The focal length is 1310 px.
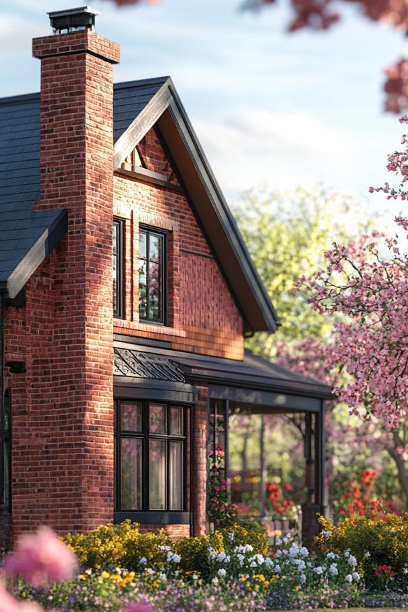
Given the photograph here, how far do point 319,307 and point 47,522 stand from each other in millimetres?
5805

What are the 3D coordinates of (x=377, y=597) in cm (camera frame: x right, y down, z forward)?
(230, 386, 1721)

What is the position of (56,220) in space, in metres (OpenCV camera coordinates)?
(-2.16, -1.25, 19.29)

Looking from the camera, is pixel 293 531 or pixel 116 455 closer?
pixel 116 455

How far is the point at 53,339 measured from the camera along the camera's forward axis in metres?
19.6

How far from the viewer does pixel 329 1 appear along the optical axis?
6731 millimetres

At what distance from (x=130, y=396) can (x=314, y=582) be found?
473 cm

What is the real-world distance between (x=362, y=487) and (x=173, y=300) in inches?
530

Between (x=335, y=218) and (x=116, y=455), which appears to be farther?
(x=335, y=218)

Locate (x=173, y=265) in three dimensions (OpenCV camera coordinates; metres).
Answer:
(-0.53, -0.71, 23.09)

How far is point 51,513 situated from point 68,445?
1032mm

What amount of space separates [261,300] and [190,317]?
206 centimetres

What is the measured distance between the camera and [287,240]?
46014 mm

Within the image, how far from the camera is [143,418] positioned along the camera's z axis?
21371 millimetres

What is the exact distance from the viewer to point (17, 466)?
767 inches

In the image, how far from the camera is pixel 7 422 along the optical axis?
19828 millimetres

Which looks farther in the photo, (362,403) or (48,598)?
(362,403)

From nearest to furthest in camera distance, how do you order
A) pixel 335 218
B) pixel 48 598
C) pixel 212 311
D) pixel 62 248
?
pixel 48 598, pixel 62 248, pixel 212 311, pixel 335 218

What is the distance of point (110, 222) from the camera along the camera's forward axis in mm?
20060

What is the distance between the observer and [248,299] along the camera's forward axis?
25269 millimetres

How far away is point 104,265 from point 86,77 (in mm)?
2839

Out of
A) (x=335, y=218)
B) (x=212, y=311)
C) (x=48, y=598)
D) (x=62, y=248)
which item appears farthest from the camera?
(x=335, y=218)

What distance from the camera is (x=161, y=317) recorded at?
74.9ft
